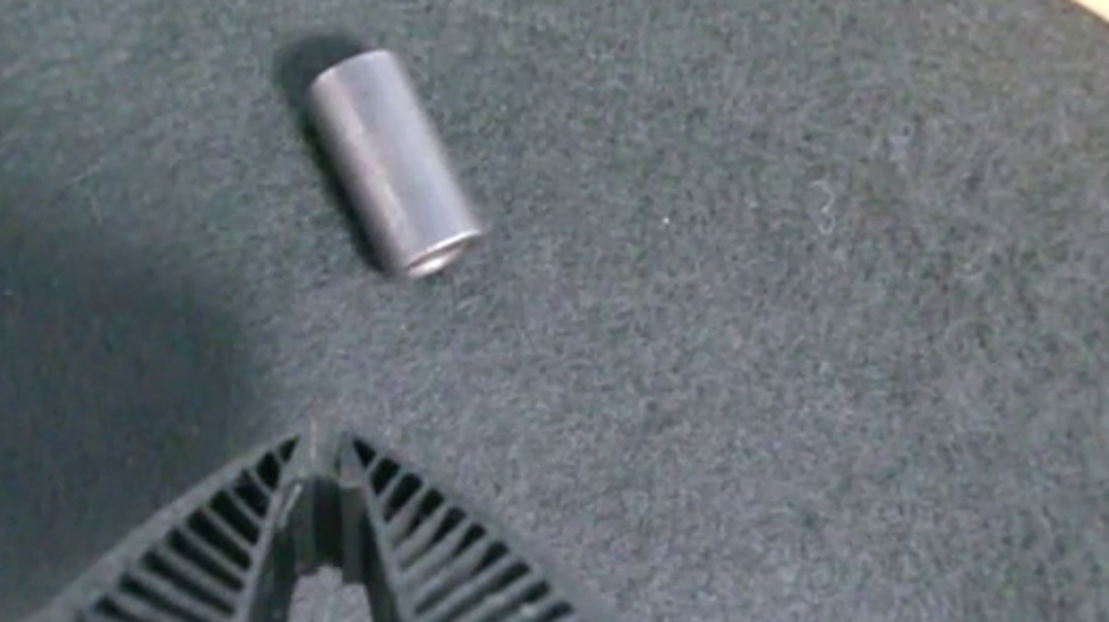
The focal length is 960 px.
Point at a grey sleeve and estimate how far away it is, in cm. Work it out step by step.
Location: (391, 189)
Edges: (340, 63), (442, 266)
Span in the image = sqrt((442 - 340)^2 + (266 - 63)^2) = 227 px
Real span: about 3.4 cm
Distance = focal length * real span / span in the image = 960 * 3.4 / 227 = 14.4 cm
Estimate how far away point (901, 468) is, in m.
0.16
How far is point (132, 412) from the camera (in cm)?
14.2
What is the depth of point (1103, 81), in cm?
18.6
